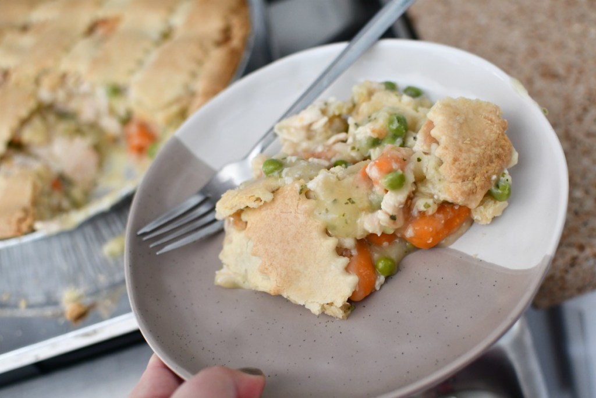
[request] depth check: pixel (x=92, y=340) vs the flaky crust piece near (x=467, y=149), which is farther
A) pixel (x=92, y=340) B) the flaky crust piece near (x=467, y=149)
[reply] A) pixel (x=92, y=340)
[request] Now find how far pixel (x=142, y=238) is from the fork tine near (x=183, y=219).
A) 19.7 cm B) 9.4 cm C) 2.2 cm D) 4.5 cm
[reply] C) 2.2 cm
[request] Looking at this photo, what's the depth of the orange carrot chunk near (x=435, y=225)?
A) 16.8 cm B) 34.9 cm
[reply] B) 34.9 cm
[request] I'd like the distance from the camera to the fork tine near (x=183, y=219).
A) 67.0 cm B) 39.8 cm
[reply] B) 39.8 cm
[request] Can you tell how far pixel (x=527, y=130) is from the camera?
A) 22.1 cm B) 36.1 cm
[reply] B) 36.1 cm
[request] please estimate depth for pixel (x=142, y=238)
A) 39.1 cm B) 75.6 cm
[reply] A) 39.1 cm
